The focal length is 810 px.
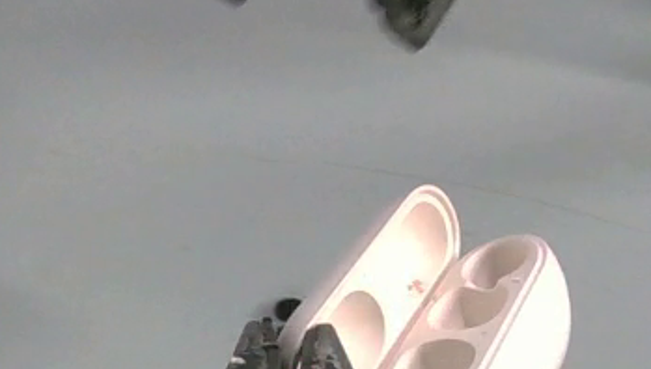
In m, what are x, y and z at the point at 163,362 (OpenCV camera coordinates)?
(-0.093, 0.102, 0.450)

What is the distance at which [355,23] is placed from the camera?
1.812 ft

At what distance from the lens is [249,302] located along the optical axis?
0.461 meters

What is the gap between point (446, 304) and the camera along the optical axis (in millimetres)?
162

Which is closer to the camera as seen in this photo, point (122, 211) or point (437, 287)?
point (437, 287)

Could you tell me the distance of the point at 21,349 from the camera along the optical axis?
1.533 feet

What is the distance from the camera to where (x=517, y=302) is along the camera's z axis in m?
0.155

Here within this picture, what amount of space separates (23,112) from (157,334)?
204 mm

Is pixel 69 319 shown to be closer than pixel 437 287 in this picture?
No

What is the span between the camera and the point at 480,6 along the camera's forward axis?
21.41 inches

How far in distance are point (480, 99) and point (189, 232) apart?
19.8 centimetres

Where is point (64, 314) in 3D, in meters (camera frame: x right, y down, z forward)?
(-0.158, 0.078, 0.475)

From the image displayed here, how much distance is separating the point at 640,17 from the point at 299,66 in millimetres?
220

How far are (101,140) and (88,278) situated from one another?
101mm

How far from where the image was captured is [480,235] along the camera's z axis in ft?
1.509

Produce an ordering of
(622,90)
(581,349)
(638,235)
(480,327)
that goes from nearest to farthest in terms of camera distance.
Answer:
(480,327), (581,349), (638,235), (622,90)

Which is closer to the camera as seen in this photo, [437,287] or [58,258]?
[437,287]

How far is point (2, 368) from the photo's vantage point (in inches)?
18.24

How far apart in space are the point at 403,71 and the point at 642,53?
0.482 ft

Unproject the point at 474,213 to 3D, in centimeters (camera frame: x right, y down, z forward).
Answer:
(8.6, 1.8, 46.8)

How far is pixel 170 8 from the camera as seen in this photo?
58.7 cm

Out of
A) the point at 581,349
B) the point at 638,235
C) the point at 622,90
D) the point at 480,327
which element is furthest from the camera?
the point at 622,90

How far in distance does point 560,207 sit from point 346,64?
0.169m
